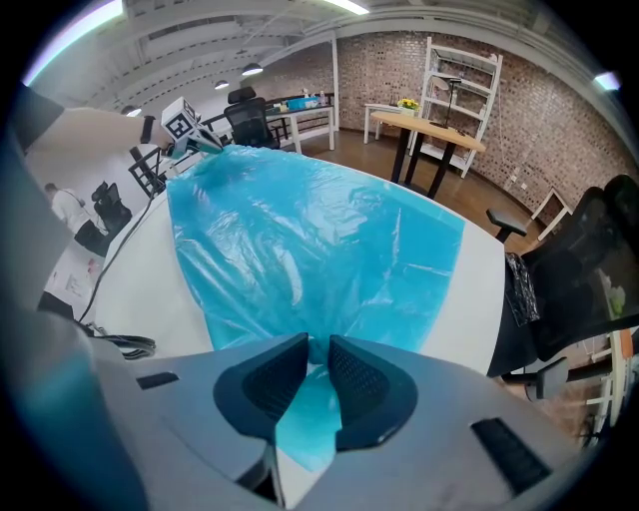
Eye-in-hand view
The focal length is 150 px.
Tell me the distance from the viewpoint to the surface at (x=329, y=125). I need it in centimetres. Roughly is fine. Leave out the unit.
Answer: 197
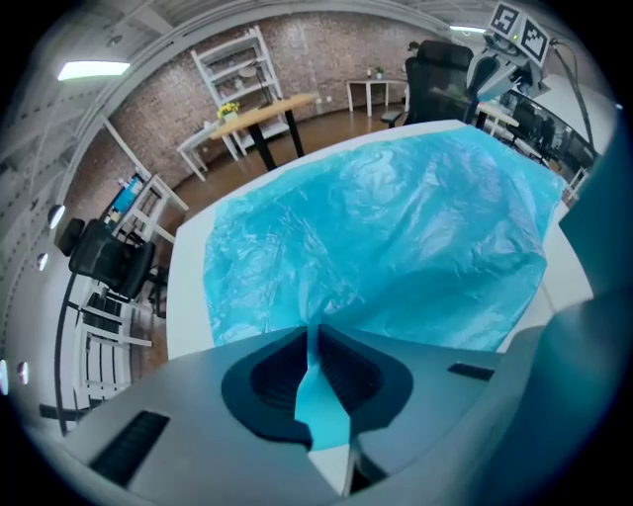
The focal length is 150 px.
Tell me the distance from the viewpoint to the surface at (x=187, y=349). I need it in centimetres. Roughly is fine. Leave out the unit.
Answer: 11
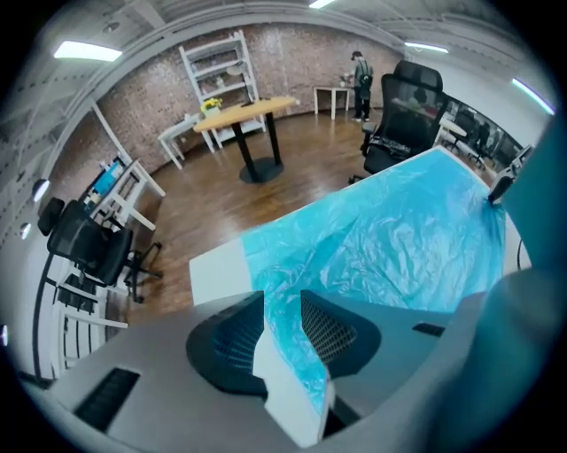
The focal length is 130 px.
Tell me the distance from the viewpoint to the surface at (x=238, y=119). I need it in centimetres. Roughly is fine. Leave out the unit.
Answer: 76
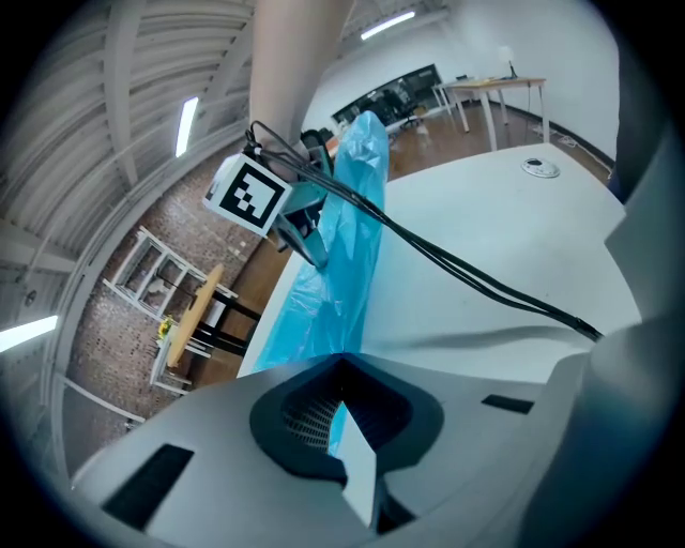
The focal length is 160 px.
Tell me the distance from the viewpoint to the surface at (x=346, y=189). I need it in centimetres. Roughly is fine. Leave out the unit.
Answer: 12
